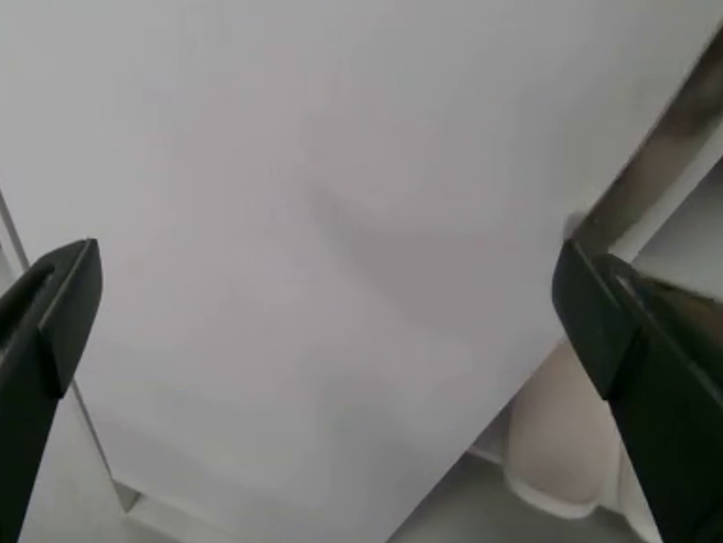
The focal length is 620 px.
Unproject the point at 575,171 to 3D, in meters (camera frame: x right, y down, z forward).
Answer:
(0.071, -0.033, 0.219)

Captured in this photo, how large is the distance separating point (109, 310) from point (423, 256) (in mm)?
216

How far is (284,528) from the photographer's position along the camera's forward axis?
0.608 metres

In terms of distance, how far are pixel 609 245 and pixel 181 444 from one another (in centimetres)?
40.5

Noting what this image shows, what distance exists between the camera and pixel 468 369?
0.320 meters

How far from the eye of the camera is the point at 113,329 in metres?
0.394

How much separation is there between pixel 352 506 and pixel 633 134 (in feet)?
1.307

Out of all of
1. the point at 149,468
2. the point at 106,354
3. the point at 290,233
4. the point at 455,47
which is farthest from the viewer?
the point at 149,468

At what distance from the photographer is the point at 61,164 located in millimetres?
285

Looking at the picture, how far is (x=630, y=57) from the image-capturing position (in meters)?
0.187

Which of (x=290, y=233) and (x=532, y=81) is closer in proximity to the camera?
(x=532, y=81)

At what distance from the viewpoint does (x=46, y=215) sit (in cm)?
31.8

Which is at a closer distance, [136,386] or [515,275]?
[515,275]

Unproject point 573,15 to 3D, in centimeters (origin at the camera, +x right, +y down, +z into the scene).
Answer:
(5.9, -7.2, 18.3)

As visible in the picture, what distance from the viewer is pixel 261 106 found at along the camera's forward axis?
232mm

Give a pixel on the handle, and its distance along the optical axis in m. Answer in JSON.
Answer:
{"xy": [716, 66], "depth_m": 0.183}

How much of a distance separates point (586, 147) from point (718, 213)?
192 millimetres

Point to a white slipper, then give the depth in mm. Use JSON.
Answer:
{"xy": [560, 448], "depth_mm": 506}

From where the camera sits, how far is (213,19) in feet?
0.690
